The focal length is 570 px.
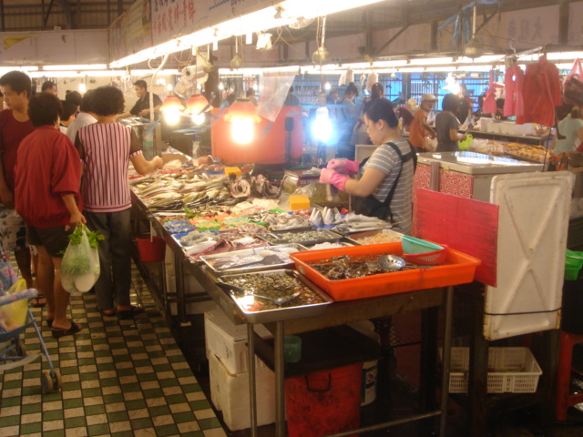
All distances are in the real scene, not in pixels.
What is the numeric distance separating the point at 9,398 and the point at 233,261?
196 cm

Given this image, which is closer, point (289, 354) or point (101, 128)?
point (289, 354)

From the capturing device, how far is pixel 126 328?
5277 millimetres

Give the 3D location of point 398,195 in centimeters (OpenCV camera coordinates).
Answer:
(85, -18, 452)

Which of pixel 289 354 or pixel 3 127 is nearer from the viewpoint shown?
pixel 289 354

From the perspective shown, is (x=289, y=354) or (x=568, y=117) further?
(x=568, y=117)

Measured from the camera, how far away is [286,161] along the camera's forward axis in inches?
320

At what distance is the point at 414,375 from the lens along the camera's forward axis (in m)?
4.49

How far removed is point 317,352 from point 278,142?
504 centimetres

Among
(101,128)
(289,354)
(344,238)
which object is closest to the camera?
(289,354)

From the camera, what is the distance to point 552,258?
341 cm

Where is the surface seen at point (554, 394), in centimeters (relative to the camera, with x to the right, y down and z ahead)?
(171, 115, 371)

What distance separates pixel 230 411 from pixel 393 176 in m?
2.12

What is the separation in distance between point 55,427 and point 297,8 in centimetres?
309

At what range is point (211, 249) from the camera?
3.89 metres

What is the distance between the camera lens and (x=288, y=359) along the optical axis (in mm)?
3219

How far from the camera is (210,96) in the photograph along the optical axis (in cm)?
799

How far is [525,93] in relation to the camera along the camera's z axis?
5449 millimetres

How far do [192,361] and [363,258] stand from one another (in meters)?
2.00

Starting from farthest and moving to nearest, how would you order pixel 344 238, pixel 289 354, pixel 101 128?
pixel 101 128 > pixel 344 238 > pixel 289 354

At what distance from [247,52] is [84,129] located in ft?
49.6

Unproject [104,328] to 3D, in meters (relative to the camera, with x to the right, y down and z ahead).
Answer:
(-1.73, 1.01, 5.26)

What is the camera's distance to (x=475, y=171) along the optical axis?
5445 mm
